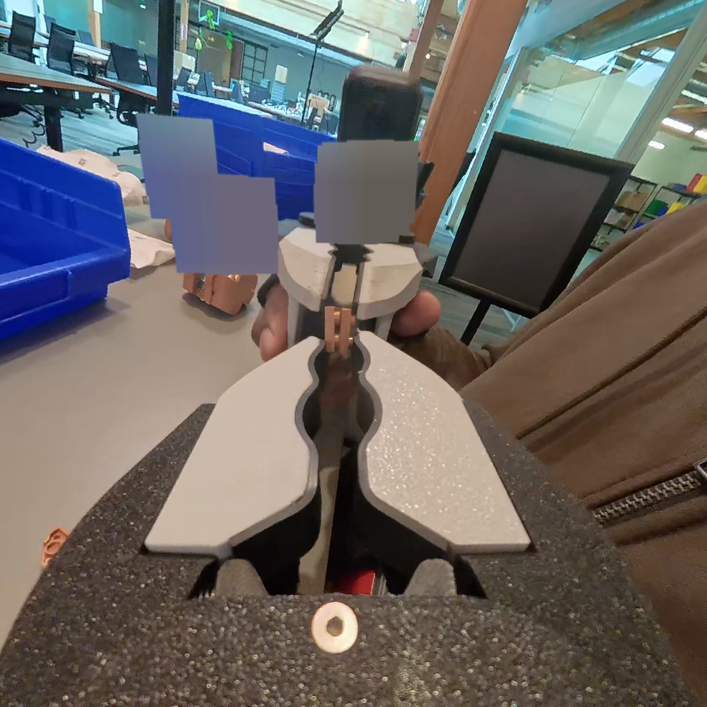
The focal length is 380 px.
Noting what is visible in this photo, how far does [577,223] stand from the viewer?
2.473ft

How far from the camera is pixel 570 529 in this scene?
6.6cm

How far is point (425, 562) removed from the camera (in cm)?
6.0

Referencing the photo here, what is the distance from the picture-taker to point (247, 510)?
2.66 inches

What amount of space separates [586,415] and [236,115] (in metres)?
0.801

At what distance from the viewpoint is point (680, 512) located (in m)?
0.131

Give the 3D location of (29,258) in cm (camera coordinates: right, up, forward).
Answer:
(-30.6, 8.9, 35.2)

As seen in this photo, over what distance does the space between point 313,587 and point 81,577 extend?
159mm

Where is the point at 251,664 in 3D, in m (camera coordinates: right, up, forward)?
(-0.012, -0.038, 0.044)

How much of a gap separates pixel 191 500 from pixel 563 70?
568.7cm

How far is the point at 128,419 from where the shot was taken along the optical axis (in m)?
0.242

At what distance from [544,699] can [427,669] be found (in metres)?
0.013

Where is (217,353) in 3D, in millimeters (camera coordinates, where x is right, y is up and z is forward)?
(-120, -1, 332)

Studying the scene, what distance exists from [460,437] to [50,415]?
255mm

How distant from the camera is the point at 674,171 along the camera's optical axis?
3.773m

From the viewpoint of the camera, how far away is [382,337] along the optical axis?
0.565ft

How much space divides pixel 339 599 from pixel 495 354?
0.310m

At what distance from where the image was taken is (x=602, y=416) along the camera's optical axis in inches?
6.99
